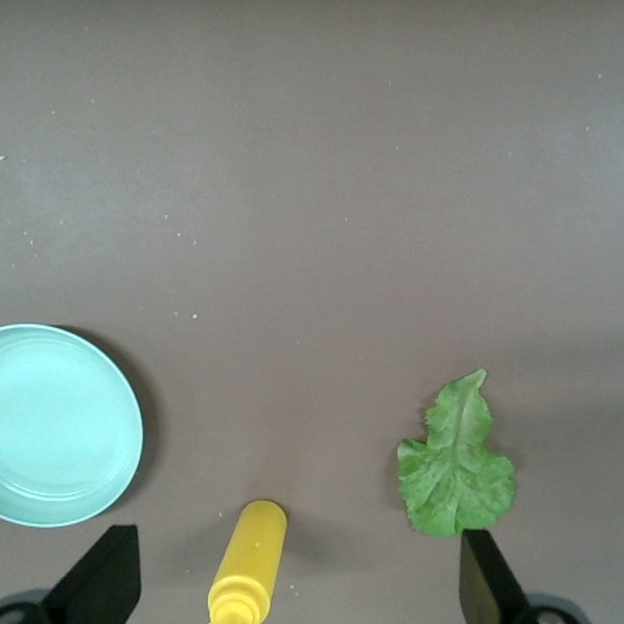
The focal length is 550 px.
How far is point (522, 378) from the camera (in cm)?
53.0
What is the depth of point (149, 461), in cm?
54.3
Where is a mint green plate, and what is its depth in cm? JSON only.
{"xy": [34, 413], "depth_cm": 52.8}
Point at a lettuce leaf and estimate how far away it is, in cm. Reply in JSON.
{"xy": [456, 484], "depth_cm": 53.7}
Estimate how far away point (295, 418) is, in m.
0.536
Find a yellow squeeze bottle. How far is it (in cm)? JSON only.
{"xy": [242, 587], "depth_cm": 41.2}
